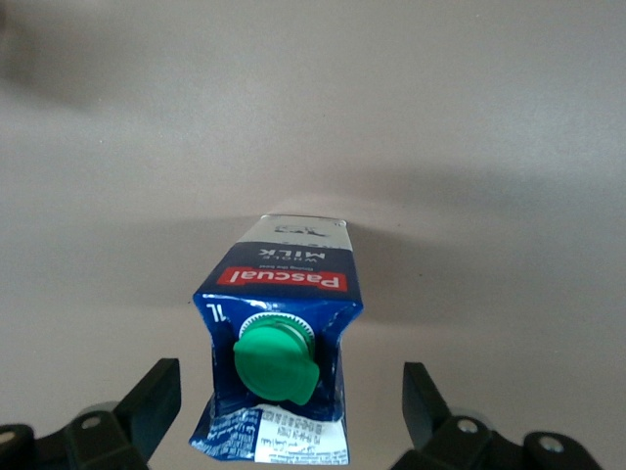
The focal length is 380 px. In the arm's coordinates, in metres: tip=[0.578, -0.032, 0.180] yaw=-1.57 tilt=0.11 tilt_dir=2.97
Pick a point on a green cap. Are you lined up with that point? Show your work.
Green cap: at (275, 350)
Spot straight below the gripper: (292, 382)
Gap right in the image: about -0.005 m
Gap up in the image: about 0.022 m
Image right, in the arm's axes = (cos(yaw), sin(yaw)) = (cos(-1.57), sin(-1.57)) = (0.001, -1.000)
Image up, in the arm's axes = (-sin(yaw), cos(yaw)) = (1.000, 0.001)
Move = gap right * image right + gap up * image up = -0.005 * (0.001, -1.000) + 0.022 * (1.000, 0.001) = (0.022, 0.005) m
Target = tip + move = (0.578, -0.032) + (0.022, 0.005) = (0.600, -0.027) m
Distance to move = sqrt(0.022^2 + 0.005^2) = 0.023 m
Lined up (within 0.02 m)? 0.023 >= 0.02, so no
